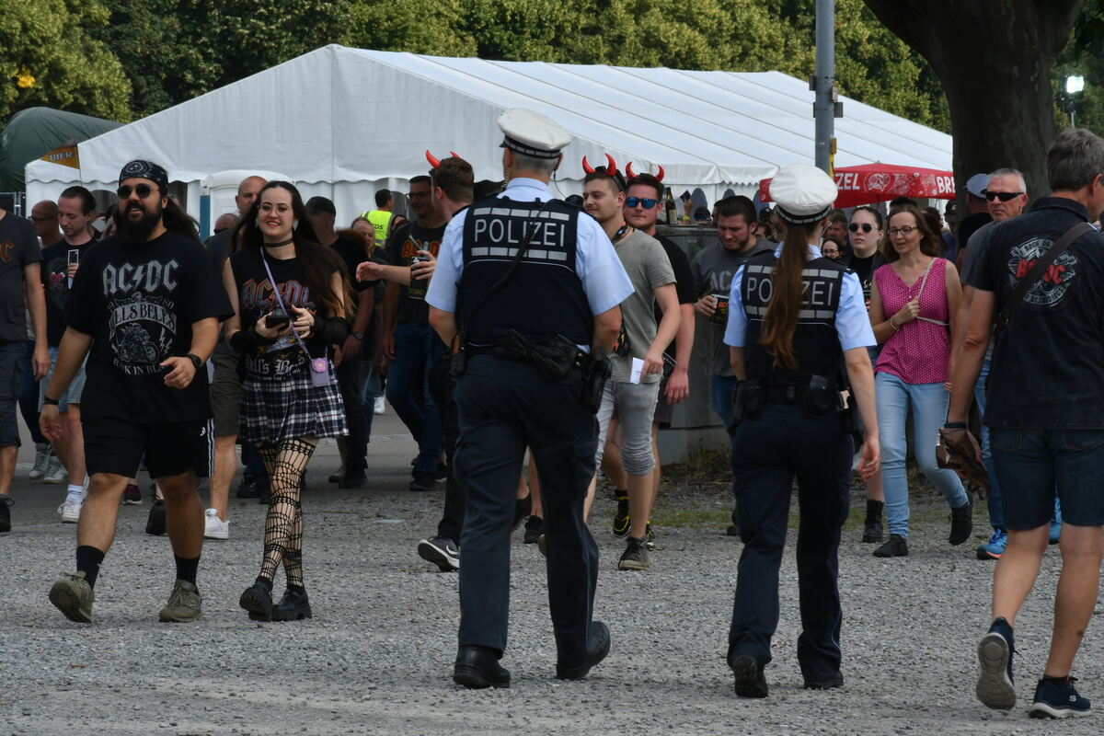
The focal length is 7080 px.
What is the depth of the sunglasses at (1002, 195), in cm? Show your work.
Edges: (984, 192), (1025, 194)
True size ≈ 19.4 cm
Size in the image = sqrt((1025 - 984)^2 + (194 - 192)^2) = 41 px
Distance = focal length * true size / size in the image = 7080 * 19.4 / 41 = 3350.0 cm
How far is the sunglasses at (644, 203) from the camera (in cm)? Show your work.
Edges: (625, 201), (658, 204)
True size ≈ 16.3 cm
Size in the image = sqrt((658 - 625)^2 + (204 - 201)^2) = 33 px
Distance = focal length * true size / size in the image = 7080 * 16.3 / 33 = 3497.1 cm
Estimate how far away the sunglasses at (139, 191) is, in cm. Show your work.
Edges: (117, 192), (153, 190)
True size ≈ 14.0 cm
Size in the image = sqrt((153 - 117)^2 + (192 - 190)^2) = 36 px
Distance = focal length * true size / size in the image = 7080 * 14.0 / 36 = 2753.3 cm
